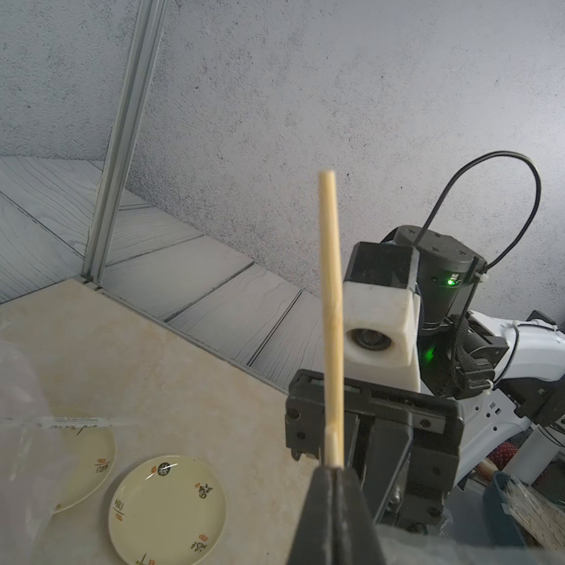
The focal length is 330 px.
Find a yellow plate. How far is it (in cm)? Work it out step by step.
Pixel: (167, 509)
Endpoints: (109, 510), (226, 510)
Size in the image = 226 - 109 = 117 px
Actual size ≈ 15.1 cm
Depth = focal length × actual size / size in the image = 330 × 15.1 / 117 = 42.6 cm
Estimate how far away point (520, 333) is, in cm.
36.7
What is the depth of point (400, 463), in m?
0.15
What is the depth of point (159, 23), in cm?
58.3
